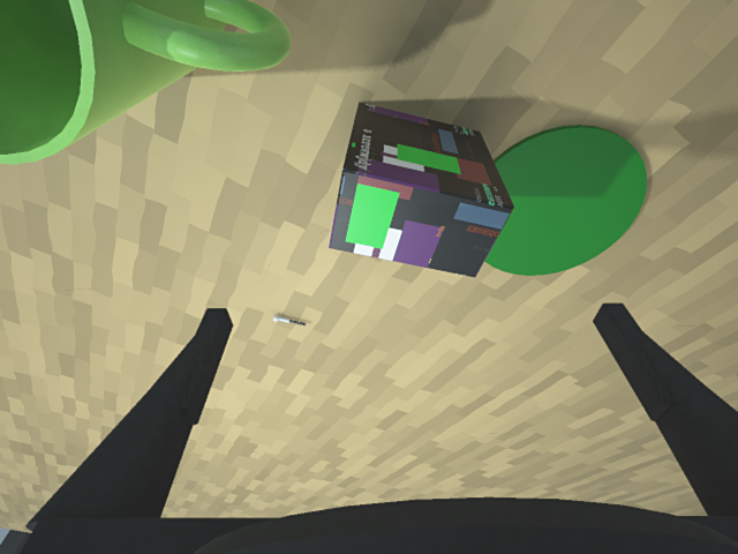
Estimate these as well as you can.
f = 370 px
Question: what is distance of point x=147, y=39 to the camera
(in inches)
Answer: That's 3.8 in.

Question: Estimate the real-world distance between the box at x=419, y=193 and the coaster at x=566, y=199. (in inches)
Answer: The distance is about 4.8 in.

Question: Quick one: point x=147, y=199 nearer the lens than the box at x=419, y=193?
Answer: nope

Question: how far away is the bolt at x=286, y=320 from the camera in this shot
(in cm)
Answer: It's roughly 29.2 cm from the lens.

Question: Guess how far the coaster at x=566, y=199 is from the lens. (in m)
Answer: It's about 0.209 m away.

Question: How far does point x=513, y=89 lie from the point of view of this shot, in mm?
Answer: Depth: 177 mm.

